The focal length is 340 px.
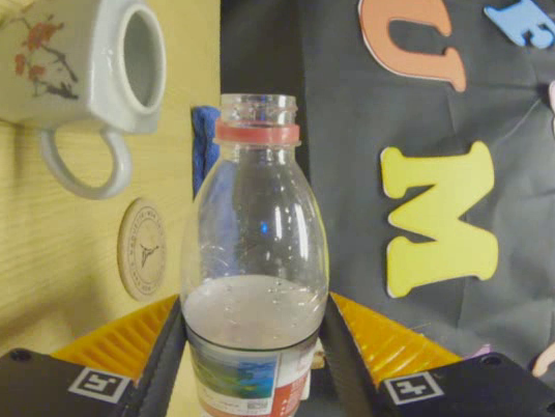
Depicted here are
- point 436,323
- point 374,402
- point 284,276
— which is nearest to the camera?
point 374,402

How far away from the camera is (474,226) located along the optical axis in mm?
693

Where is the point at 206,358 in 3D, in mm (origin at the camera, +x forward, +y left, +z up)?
(121, 26, -68)

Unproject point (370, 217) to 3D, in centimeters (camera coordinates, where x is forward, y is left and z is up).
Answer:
(69.2, -19.3, -2.2)

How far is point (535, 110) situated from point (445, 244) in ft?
1.848

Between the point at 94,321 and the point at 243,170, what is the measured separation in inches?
5.68

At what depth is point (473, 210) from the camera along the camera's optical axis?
699 mm

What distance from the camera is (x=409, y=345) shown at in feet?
0.334

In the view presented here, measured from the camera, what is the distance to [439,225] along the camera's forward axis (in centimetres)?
69.1

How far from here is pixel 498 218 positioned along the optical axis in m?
0.699

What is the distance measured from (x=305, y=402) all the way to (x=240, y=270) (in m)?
0.707

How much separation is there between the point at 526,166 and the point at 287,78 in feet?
2.223

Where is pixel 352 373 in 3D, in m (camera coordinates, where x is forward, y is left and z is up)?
(0.093, -0.024, -0.059)

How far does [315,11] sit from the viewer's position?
723mm

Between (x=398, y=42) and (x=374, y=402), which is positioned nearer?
(x=374, y=402)

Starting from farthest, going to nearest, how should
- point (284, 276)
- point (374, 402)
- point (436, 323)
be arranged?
point (436, 323) → point (284, 276) → point (374, 402)

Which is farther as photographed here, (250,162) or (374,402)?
(250,162)

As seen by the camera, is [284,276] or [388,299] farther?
[388,299]

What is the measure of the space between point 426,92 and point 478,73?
0.216 meters

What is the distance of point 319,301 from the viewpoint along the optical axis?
0.125 metres

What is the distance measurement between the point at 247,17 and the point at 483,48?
0.683 metres

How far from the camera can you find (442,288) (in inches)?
26.23

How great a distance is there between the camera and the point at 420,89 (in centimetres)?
73.3
